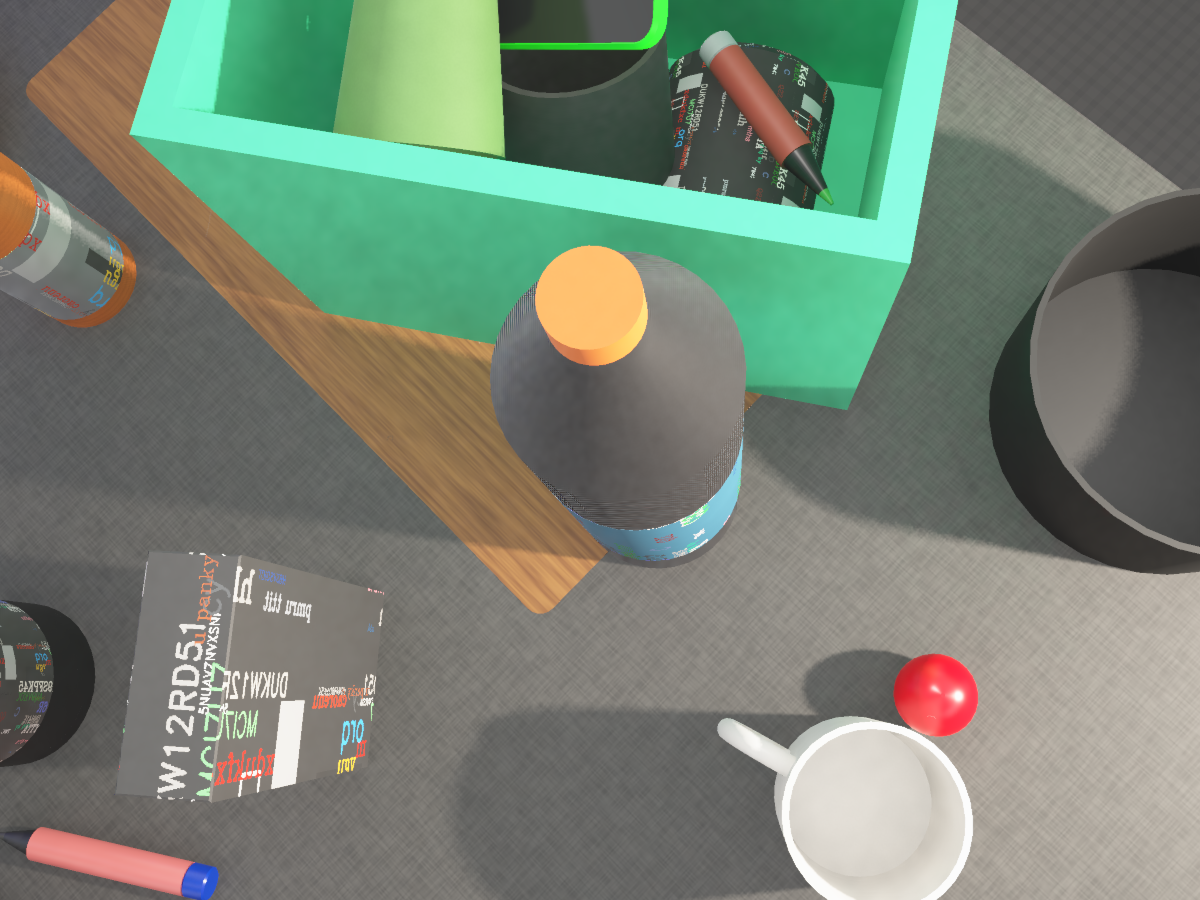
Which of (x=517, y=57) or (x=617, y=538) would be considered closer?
(x=617, y=538)

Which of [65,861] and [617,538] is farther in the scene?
[65,861]

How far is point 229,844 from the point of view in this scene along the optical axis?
605mm

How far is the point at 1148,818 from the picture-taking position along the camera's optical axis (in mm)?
559

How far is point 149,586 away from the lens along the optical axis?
44.1cm

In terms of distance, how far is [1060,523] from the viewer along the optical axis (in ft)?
1.851

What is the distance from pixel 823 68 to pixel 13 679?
1.737 feet

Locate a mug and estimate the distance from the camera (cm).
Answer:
(866, 808), 57.0 cm

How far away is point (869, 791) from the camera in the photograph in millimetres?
571

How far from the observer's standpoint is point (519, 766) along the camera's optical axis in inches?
23.48

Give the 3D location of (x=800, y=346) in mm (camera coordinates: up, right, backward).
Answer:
(47, 91, -522)

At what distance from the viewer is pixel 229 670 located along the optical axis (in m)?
0.433

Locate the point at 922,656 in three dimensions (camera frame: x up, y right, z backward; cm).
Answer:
(-10.1, 15.8, -56.2)

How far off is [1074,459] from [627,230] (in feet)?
0.983

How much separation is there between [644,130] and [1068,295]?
0.840 ft

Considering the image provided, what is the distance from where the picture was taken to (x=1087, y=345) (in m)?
0.603

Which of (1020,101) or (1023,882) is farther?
(1020,101)

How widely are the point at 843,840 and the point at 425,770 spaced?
216 mm
